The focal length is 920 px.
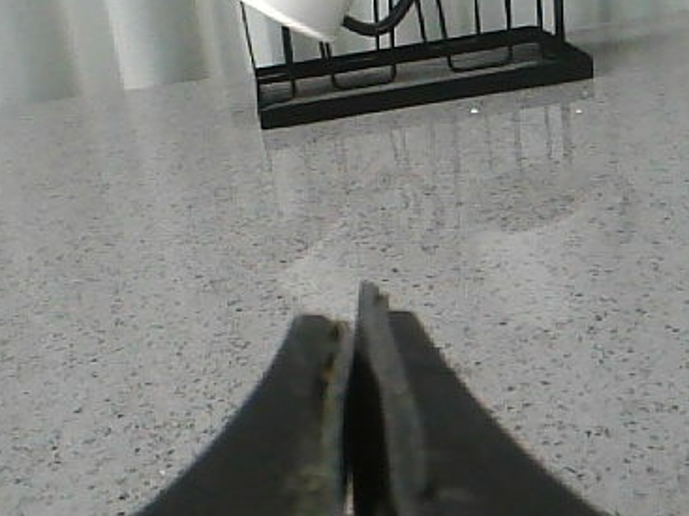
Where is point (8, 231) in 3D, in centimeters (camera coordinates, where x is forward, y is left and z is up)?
(49.6, 17.9, 1.4)

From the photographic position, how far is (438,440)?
85mm

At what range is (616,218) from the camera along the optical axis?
40.5 centimetres

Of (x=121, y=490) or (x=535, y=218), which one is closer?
(x=121, y=490)

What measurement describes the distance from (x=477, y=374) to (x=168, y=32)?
556mm

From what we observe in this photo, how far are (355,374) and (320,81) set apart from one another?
2.012 ft

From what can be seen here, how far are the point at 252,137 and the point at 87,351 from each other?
0.863ft

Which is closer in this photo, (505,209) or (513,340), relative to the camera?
(513,340)

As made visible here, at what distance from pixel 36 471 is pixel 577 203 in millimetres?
258

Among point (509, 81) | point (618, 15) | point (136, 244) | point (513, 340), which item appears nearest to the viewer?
point (513, 340)

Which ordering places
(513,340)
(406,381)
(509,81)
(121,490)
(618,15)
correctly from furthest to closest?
(618,15) → (509,81) → (513,340) → (121,490) → (406,381)

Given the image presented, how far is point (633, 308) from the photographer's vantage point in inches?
13.03

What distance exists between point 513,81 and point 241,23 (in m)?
0.271

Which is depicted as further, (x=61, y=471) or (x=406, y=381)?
(x=61, y=471)

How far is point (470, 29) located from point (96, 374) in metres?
0.522

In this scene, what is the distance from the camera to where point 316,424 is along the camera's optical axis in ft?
0.292

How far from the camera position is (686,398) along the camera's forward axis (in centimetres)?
28.1

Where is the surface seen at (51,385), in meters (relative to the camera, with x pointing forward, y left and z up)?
(0.341, 0.106, -0.045)

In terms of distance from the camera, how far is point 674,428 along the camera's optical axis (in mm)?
269

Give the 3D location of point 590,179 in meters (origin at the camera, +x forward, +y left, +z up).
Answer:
(0.450, -0.121, 0.039)

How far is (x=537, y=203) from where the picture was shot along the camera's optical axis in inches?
17.02

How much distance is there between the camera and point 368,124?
0.589 m

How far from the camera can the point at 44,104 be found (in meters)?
0.776
